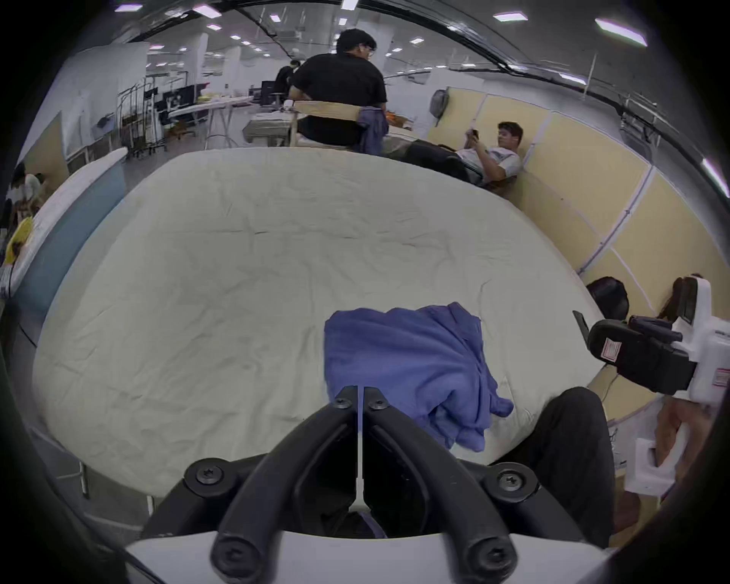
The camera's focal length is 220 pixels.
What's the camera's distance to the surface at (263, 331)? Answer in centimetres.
27.1 cm
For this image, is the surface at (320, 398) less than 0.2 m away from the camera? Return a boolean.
false
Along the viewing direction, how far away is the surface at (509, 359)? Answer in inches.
13.3 in
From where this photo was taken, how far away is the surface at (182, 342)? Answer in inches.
8.8 in
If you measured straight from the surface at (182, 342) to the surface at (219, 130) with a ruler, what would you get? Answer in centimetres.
170.1 cm
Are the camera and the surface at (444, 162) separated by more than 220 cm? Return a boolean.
false
